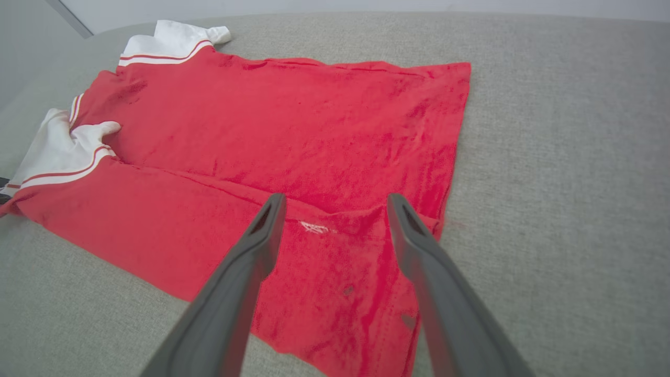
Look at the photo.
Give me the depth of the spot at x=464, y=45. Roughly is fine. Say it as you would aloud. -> twenty-four centimetres
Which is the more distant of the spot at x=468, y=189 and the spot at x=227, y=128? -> the spot at x=227, y=128
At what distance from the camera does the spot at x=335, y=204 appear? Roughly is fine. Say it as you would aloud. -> eighteen centimetres
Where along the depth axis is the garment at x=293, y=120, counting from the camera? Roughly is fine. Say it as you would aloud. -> twenty-three centimetres
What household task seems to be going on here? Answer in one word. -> Folding
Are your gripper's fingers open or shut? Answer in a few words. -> They are open
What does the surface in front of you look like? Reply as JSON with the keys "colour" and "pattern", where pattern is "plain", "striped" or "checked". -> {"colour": "grey", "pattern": "plain"}
